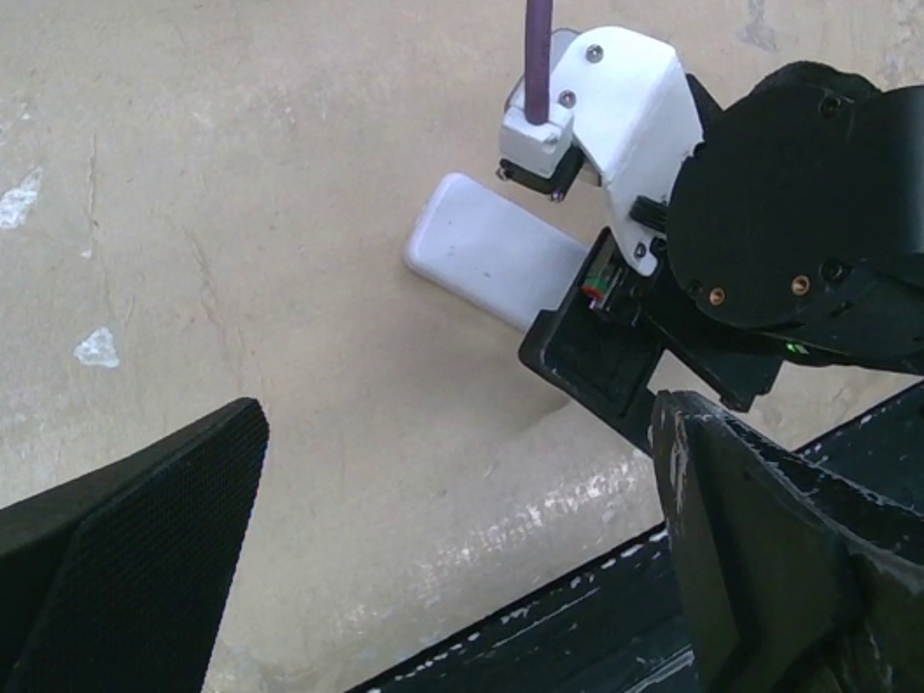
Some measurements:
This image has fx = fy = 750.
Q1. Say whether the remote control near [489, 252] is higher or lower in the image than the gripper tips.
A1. higher

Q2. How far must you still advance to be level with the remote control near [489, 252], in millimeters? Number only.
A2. 176

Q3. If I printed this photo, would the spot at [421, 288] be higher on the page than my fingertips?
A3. yes

